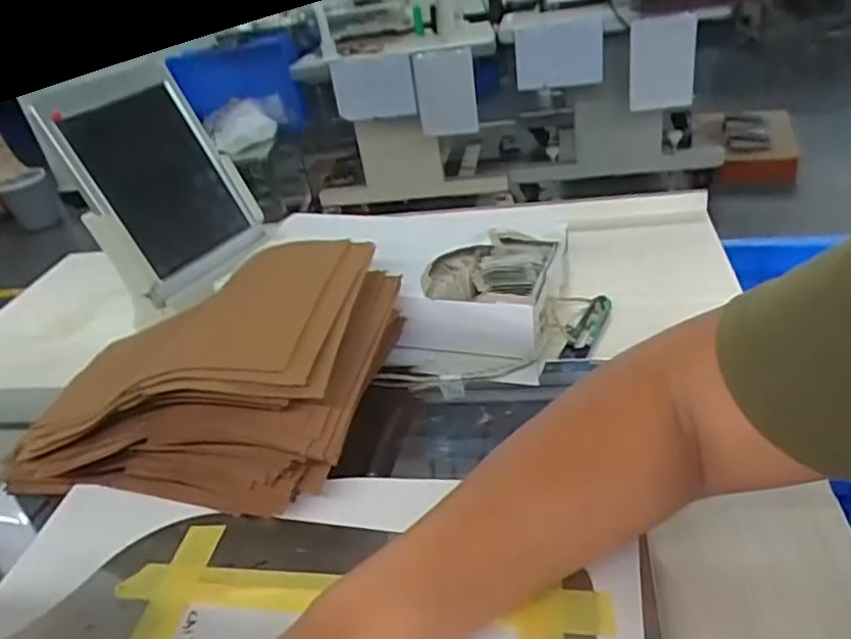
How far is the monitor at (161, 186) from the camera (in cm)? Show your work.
Endpoints: (55, 90), (199, 299)
Physical span ~ 25.3 cm
Span in pixels = sqrt((199 - 55)**2 + (299 - 90)**2) = 254 px
Focal length ~ 660 px
Depth = focal length * physical span / span in pixels = 660 * 25.3 / 254 = 65.7 cm
